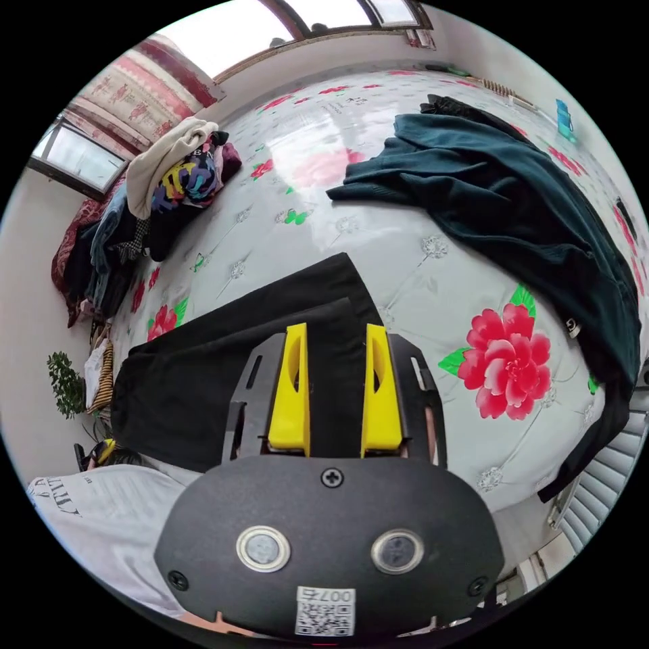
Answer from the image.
Input: What is the depth value of the spot at [204, 236]?
a: 20.2 cm b: 42.2 cm
Output: b: 42.2 cm
Input: Need the closer of the spot at [286, 204] and the spot at [367, 200] to the camera.
a: the spot at [367, 200] b: the spot at [286, 204]
Output: a: the spot at [367, 200]
Input: which one closer to camera, the spot at [471, 219] or the spot at [261, 274]?
a: the spot at [261, 274] b: the spot at [471, 219]
Output: b: the spot at [471, 219]
Input: Checking: how far is the spot at [216, 362] from my camera right now?
a: 8.8 cm b: 31.0 cm c: 16.5 cm d: 4.7 cm
Output: b: 31.0 cm
Input: Depth to the spot at [178, 354], please.
a: 69.7 cm b: 35.4 cm
Output: b: 35.4 cm
Input: What's the 3D distance the spot at [471, 219] to the spot at [367, 200]?
a: 39.0 cm b: 25.8 cm c: 17.1 cm d: 11.3 cm
Output: c: 17.1 cm
